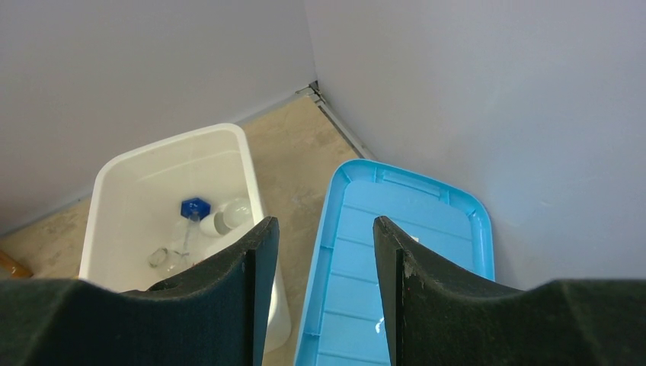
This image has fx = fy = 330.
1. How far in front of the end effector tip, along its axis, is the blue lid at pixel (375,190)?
0.185 metres
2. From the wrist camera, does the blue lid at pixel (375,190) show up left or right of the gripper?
Right
